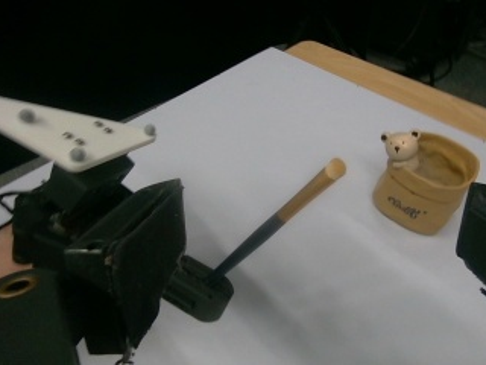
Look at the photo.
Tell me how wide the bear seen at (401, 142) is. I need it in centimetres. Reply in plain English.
The estimated width of the bear seen at (401, 142) is 2.6 centimetres.

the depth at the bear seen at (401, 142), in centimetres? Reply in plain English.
The distance between the lens and the bear seen at (401, 142) is 28.4 centimetres.

